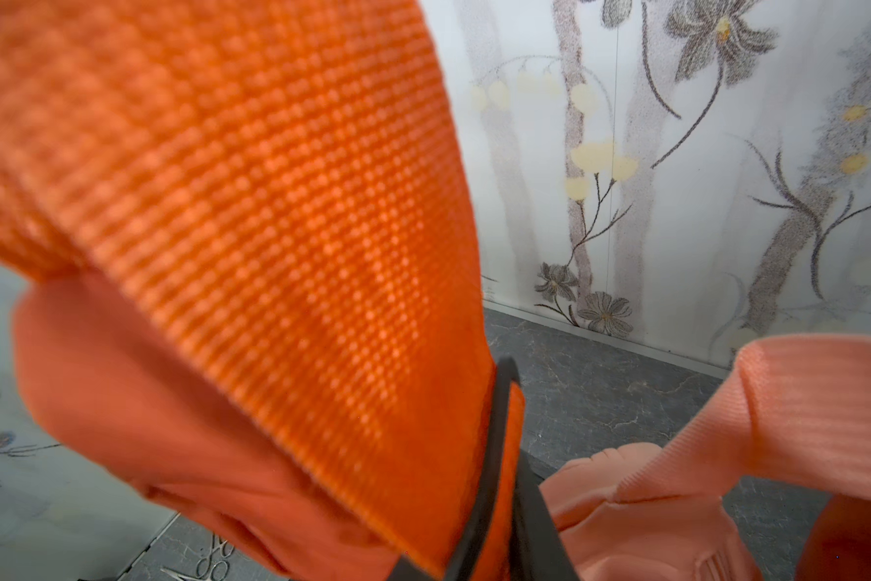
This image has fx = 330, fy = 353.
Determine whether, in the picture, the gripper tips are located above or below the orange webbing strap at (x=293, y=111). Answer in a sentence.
In the picture, the gripper tips are below the orange webbing strap at (x=293, y=111).

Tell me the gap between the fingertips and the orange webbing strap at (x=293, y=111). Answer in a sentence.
The gap from the gripper tips to the orange webbing strap at (x=293, y=111) is around 9.2 centimetres.

